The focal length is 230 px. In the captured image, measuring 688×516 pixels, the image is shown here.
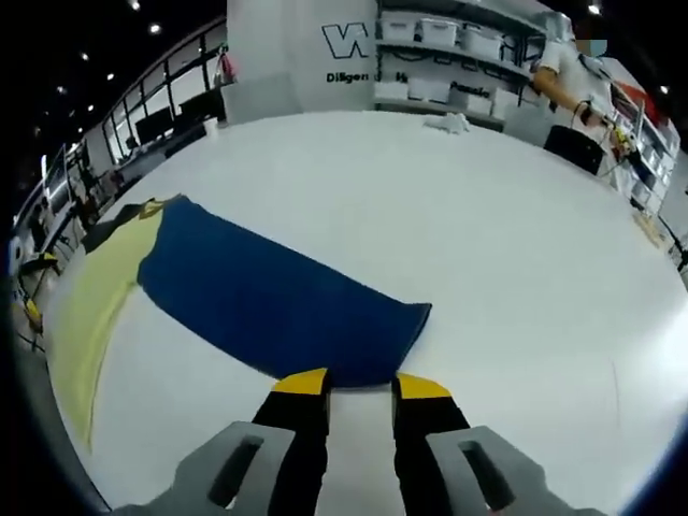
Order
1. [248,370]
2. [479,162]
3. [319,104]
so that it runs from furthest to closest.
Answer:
1. [319,104]
2. [479,162]
3. [248,370]

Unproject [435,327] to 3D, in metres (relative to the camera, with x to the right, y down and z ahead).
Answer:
(0.056, 0.041, 0.151)

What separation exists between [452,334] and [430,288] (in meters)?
0.042

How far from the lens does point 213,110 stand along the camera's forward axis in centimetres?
175.0

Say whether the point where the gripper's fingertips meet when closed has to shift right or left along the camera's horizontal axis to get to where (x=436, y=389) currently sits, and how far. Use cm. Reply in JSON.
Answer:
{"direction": "right", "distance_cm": 2.3}

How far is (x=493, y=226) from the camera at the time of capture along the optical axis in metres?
0.228

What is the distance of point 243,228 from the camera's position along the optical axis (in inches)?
8.98

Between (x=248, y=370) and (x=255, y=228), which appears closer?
(x=248, y=370)

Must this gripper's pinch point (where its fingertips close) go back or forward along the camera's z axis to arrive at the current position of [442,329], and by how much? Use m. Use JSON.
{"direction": "forward", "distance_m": 0.021}

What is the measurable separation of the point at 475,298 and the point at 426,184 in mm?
189

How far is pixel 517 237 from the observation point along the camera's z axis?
0.711ft

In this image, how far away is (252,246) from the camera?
0.678 ft

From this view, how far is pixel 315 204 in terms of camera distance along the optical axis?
0.258m

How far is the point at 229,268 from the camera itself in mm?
188

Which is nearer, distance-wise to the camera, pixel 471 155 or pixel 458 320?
pixel 458 320

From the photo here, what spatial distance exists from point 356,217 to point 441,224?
3.60 inches

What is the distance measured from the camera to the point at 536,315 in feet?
0.486

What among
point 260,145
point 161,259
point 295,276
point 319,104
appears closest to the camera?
point 295,276

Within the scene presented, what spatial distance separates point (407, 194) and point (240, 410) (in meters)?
0.282

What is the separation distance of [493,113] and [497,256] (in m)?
2.019

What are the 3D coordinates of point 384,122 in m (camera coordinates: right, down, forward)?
(0.084, -0.446, 0.581)

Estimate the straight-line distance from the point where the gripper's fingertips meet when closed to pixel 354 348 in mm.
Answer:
16

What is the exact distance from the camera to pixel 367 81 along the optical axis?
1775mm

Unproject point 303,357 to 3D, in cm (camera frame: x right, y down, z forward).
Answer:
(-3.3, 5.6, 13.4)

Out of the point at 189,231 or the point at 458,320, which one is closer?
the point at 458,320

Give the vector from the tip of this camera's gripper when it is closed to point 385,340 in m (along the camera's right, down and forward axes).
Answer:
(0.007, -0.010, 0.011)

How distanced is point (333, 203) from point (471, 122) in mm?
2375
